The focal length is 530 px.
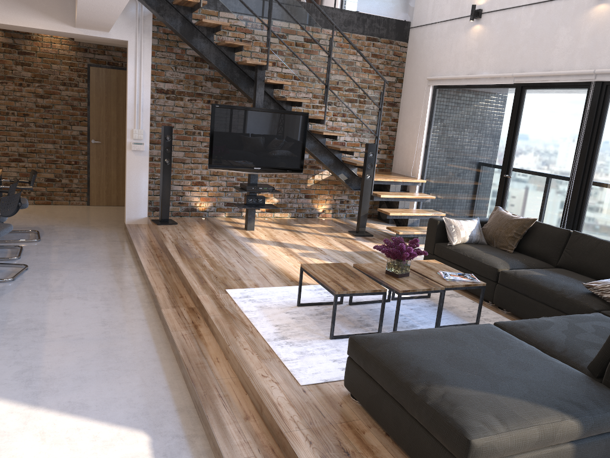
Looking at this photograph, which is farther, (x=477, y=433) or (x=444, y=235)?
(x=444, y=235)

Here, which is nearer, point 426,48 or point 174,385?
point 174,385

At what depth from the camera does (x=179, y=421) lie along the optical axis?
289cm

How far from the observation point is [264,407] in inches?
109

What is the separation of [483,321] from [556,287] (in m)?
0.61

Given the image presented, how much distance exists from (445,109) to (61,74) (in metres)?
5.51

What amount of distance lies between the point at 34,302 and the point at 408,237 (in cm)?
457

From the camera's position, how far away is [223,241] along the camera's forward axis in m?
6.02

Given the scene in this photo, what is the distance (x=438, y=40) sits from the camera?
7181 mm

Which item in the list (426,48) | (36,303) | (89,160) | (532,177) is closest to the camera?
(36,303)

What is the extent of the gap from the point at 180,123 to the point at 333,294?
13.6 ft

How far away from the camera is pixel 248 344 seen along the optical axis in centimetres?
345

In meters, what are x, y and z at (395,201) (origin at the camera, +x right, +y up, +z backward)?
(1.24, 0.48, -7.23)

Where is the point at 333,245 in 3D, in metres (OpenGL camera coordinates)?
(0.34, -0.10, -6.33)

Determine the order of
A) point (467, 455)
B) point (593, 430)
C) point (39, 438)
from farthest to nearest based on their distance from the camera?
point (39, 438) → point (593, 430) → point (467, 455)

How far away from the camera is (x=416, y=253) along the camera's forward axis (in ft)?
13.1

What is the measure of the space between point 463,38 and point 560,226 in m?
2.79

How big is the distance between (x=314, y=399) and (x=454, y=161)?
4956 mm

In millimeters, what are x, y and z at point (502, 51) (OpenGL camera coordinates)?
(2290, 2149, -6125)

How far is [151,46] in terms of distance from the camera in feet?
21.2

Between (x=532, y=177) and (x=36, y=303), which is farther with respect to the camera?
(x=532, y=177)

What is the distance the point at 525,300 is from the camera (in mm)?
4282

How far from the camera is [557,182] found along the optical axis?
5.55 metres
